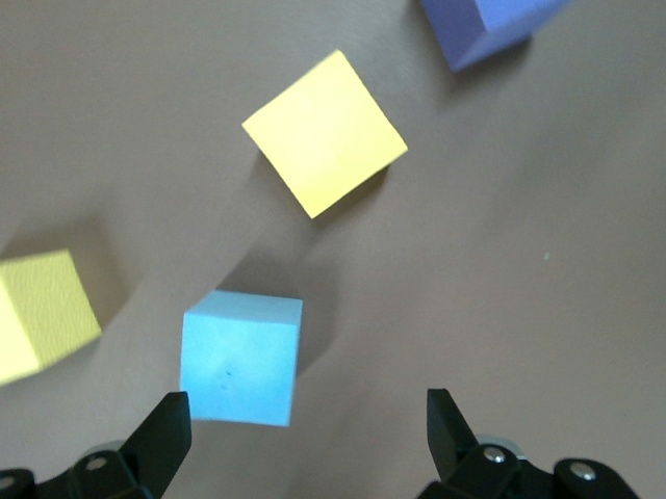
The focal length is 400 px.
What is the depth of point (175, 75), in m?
0.252
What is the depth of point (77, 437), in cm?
28.0
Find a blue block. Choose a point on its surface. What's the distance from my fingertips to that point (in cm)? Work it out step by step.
Where the fingertips would meet: pixel (309, 397), depth ≈ 16.4 cm
Blue block: pixel (239, 356), depth ≈ 21.6 cm
Forward = object depth - fingertip depth = 21.6 - 16.4 = 5.2 cm
Right of the fingertips ≈ -4.1 cm
Down from the fingertips ≈ -0.3 cm
Distance = √(forward² + right² + down²) = √(5.2² + (-4.1)² + (-0.3)²) = 6.6 cm
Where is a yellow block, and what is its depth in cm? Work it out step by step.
Location: (325, 134)
Opposite edges: (277, 171), (373, 99)
Size in pixels = √((373 - 277)² + (171 - 99)²) = 120 px
Actual size ≈ 5.9 cm
Depth = focal length × actual size / size in pixels = 400 × 5.9 / 120 = 19.7 cm
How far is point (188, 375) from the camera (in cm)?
21.7
